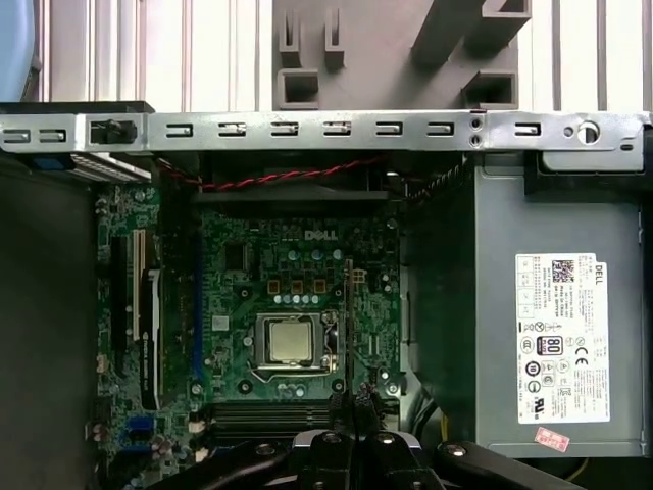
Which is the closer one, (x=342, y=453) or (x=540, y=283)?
(x=342, y=453)

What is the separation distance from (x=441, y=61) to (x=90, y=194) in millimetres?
307

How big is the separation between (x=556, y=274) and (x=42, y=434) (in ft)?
1.050

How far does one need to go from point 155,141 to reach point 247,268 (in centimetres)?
16.8

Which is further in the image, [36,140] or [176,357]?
[176,357]

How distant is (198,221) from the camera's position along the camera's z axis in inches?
12.83

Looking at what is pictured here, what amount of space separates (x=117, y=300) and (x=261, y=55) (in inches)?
9.24

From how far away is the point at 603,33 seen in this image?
344 millimetres

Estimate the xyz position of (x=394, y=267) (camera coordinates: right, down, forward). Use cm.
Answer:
(5.5, 1.5, 32.7)

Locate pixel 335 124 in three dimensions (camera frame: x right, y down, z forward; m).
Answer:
(0.004, -0.053, 0.170)

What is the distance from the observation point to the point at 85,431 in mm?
306

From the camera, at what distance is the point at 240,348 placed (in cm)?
32.5

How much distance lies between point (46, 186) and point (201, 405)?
0.650ft

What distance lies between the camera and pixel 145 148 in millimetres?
170

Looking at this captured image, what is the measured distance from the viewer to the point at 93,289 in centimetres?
32.1

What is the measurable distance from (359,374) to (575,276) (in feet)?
0.609

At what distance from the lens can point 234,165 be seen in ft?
0.614

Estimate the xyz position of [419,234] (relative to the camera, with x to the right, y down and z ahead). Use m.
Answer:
(0.068, -0.011, 0.296)

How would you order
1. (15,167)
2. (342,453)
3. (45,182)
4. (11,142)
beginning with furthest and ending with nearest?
(45,182) > (15,167) > (11,142) > (342,453)

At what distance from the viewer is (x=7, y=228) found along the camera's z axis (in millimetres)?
230

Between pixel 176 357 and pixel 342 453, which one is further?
pixel 176 357

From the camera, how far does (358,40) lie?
0.337 metres

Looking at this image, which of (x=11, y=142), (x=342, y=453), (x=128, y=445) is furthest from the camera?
(x=128, y=445)
